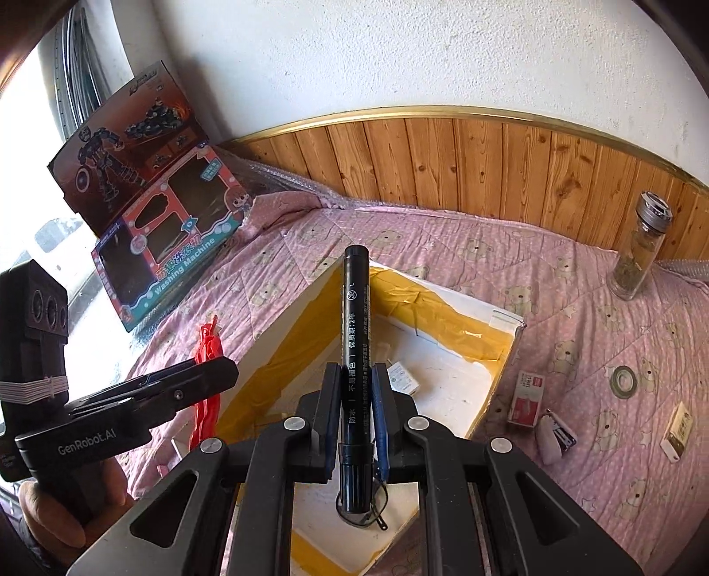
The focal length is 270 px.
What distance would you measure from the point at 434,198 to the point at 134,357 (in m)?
0.783

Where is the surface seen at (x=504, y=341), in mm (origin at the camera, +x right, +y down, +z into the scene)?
(154, 42, 248)

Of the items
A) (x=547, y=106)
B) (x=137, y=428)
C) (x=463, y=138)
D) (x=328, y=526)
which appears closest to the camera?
(x=137, y=428)

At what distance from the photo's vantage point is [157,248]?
22.11 inches

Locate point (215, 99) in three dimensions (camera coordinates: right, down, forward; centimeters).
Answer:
(-39.5, -56.9, 54.1)

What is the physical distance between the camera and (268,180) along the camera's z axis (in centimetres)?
64.8

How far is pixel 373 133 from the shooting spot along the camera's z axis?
1.577ft

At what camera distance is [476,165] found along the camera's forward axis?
17.11 inches

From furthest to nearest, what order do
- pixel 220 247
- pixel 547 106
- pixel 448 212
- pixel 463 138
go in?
pixel 220 247
pixel 448 212
pixel 463 138
pixel 547 106

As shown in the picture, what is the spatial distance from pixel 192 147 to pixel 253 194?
0.251m

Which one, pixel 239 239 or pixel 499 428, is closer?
pixel 499 428

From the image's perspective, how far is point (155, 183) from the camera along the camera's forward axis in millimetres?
550

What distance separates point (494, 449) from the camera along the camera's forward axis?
6.4 centimetres

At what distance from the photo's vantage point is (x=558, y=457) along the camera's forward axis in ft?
0.657

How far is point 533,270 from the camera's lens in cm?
38.7

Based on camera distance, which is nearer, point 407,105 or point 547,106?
point 547,106

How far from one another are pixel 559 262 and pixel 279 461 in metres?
0.517

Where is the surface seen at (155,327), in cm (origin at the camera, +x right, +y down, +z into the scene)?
(-47.3, 6.5, 52.3)

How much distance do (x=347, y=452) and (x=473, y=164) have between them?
51.6 centimetres

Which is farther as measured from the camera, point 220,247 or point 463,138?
point 220,247

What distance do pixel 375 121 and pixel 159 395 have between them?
1.818 ft

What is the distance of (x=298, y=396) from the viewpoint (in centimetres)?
35.8

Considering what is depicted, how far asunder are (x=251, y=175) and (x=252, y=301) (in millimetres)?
367
